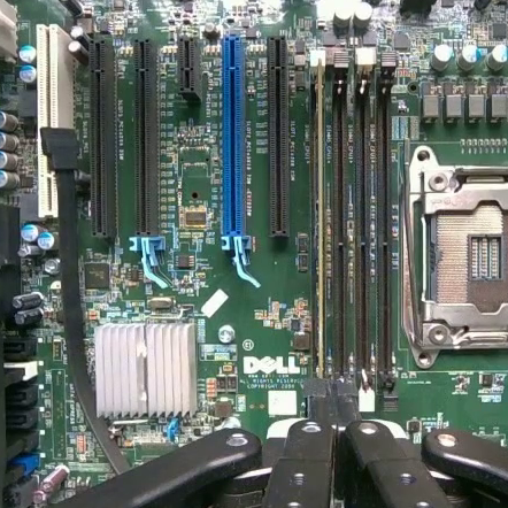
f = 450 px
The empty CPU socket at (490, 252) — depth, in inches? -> It's about 8.2 in away.
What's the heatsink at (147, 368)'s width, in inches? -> About 1.8 in across.
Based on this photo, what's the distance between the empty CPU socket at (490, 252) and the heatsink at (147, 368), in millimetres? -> The distance is about 165 mm.
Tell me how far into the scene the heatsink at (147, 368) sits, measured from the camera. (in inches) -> It's 8.0 in away.
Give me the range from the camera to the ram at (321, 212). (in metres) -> That's 0.204 m.
